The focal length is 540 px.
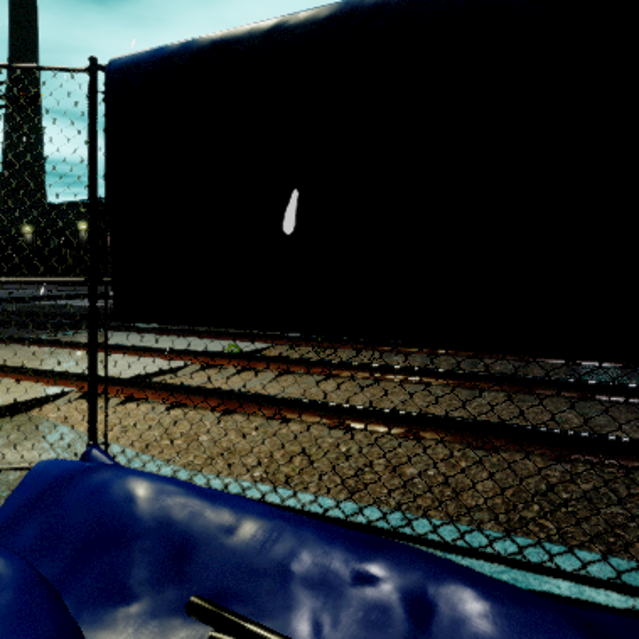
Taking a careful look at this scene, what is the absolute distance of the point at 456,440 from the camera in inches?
180

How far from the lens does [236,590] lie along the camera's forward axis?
103 inches

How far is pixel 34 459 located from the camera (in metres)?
5.01

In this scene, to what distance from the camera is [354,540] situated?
8.97 feet

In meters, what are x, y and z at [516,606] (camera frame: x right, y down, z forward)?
(0.84, 1.20, 2.35)

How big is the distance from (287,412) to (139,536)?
2.70m

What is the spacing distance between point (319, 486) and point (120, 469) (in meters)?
1.46

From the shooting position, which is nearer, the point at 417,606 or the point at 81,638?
the point at 81,638

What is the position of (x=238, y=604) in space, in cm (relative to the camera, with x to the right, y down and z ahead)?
(-34, 124, 256)

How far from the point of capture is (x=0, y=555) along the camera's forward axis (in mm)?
2161

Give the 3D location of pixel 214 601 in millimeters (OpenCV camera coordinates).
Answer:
(-451, 1239, 2587)

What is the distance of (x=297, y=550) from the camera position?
106 inches

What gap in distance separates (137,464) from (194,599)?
262 cm

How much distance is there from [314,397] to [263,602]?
405 centimetres

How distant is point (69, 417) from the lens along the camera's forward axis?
6.25 metres

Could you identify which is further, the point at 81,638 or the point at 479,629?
the point at 479,629

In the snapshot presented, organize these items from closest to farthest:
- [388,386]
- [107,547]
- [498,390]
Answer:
[107,547] → [498,390] → [388,386]

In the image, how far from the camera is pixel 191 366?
8.66 meters

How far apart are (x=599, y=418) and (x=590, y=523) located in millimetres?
2229

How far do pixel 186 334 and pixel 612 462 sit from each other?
9.53 meters

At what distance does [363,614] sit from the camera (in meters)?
2.45

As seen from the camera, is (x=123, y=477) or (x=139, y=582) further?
(x=123, y=477)

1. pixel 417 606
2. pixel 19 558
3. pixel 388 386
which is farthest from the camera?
pixel 388 386
